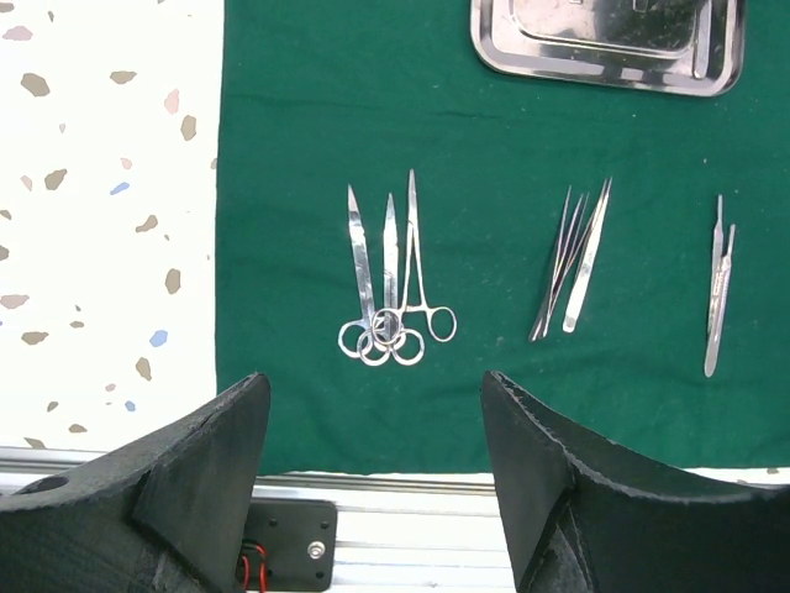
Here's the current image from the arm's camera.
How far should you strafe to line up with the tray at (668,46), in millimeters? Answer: Roughly 244 mm right.
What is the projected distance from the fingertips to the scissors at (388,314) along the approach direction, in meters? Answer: Roughly 0.171 m.
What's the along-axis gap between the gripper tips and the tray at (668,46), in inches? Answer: 14.3 in along the approach axis.
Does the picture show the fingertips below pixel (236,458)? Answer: No.
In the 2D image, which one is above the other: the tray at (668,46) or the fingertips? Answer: In the 2D image, the tray at (668,46) is above the fingertips.
